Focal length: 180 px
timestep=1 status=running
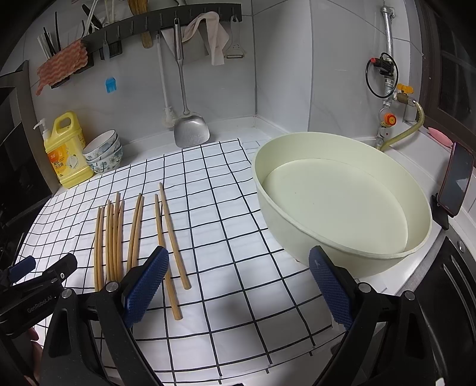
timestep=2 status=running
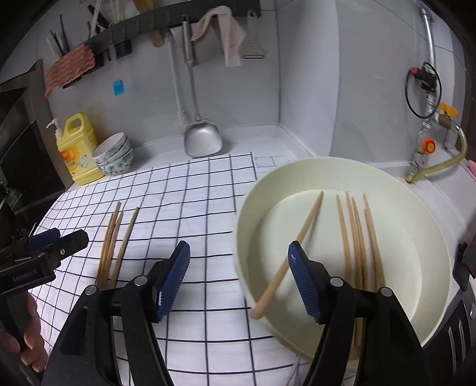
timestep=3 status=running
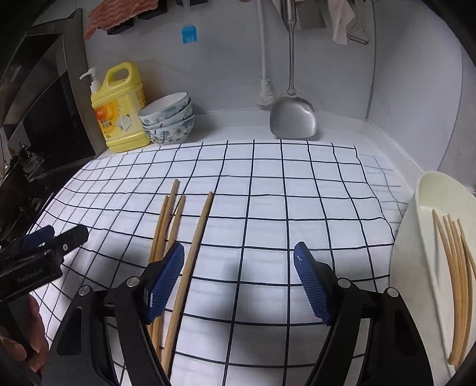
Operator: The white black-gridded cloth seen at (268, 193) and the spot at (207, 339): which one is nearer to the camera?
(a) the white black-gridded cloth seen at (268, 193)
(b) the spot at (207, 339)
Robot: (b)
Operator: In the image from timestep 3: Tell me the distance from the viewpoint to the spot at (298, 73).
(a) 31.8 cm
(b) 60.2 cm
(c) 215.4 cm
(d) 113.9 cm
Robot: (a)
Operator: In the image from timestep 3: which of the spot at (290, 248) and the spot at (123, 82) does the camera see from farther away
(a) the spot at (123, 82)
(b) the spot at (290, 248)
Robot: (a)
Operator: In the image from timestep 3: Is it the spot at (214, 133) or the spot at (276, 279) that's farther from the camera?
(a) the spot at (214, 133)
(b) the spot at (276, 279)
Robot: (a)
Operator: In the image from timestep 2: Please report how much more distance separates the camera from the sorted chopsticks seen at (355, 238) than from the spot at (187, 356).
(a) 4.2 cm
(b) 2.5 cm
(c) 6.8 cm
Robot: (c)
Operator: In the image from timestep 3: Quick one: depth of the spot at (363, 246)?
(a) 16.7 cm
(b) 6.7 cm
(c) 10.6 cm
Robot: (a)
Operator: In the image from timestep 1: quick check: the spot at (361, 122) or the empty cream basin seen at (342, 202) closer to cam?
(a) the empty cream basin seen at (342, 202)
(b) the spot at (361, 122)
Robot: (a)
